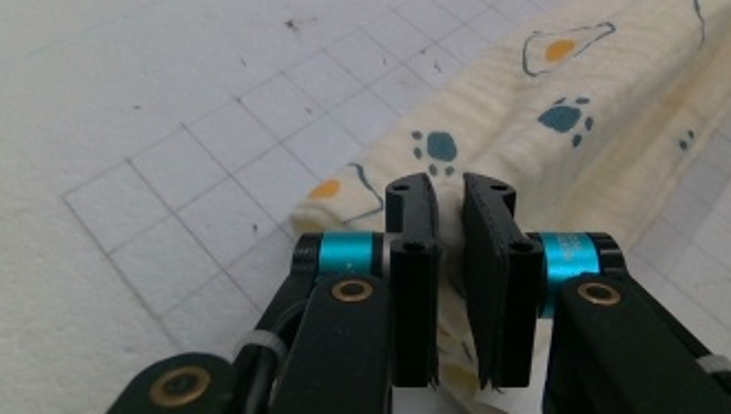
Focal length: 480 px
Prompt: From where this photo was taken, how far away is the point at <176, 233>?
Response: 14.0 cm.

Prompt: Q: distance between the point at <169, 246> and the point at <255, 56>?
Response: 7.9 cm.

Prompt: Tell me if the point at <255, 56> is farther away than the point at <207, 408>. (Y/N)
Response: Y.

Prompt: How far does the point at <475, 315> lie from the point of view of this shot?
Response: 8.9 cm.

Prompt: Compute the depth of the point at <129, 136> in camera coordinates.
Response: 15.5 cm.

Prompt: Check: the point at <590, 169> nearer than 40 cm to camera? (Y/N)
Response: Y.

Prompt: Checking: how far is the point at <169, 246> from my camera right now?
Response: 13.8 cm.

